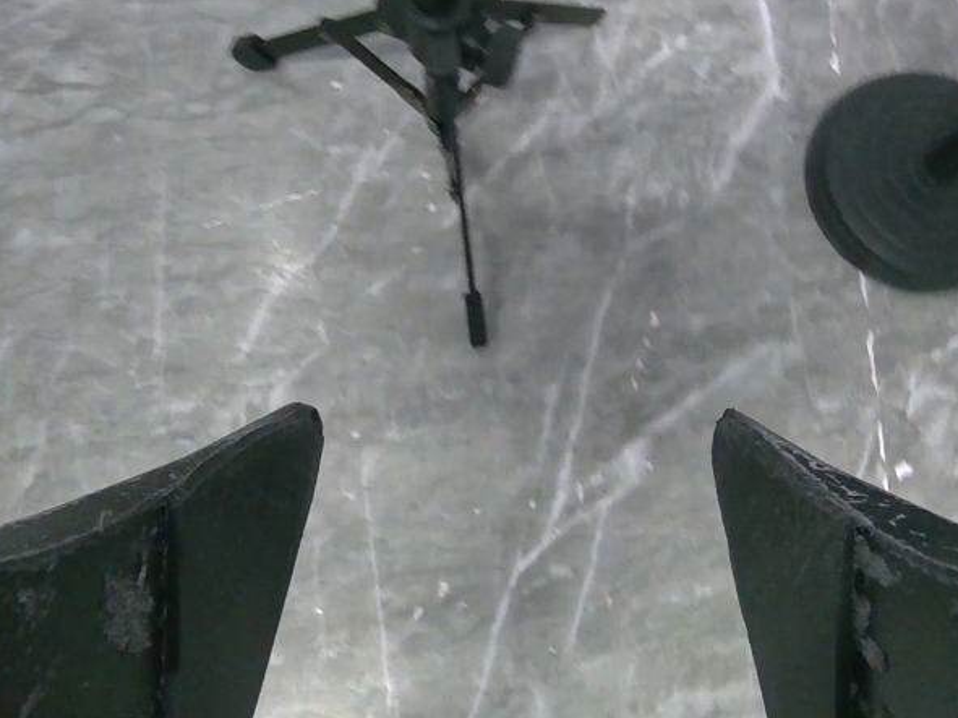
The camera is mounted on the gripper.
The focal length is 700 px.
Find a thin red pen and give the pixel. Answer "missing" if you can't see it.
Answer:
missing
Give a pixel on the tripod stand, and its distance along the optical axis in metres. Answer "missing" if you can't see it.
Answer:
[438, 17], 0.23 m
